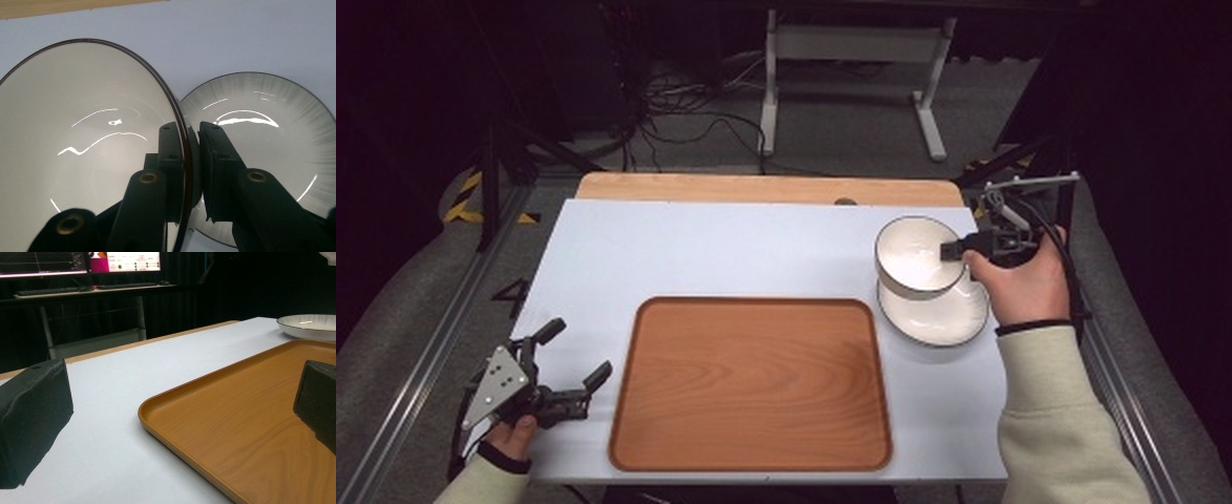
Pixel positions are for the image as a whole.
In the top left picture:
**Question:** Tell which is farther away: the bowl located at column 68, row 146 or point column 4, row 26. Reply in plain English.
**Answer:** In terms of distance to the camera, between the bowl located at column 68, row 146 and point column 4, row 26 the larger belongs to point column 4, row 26.

**Question:** 52 cm — is point column 91, row 19 closer than that to the camera?
**Answer:** Yes

**Question:** Which one is closer to the lens, point column 49, row 36 or point column 58, row 187, in this image? Reply in plain English.
**Answer:** Between point column 49, row 36 and point column 58, row 187, the lens is nearest to point column 58, row 187.

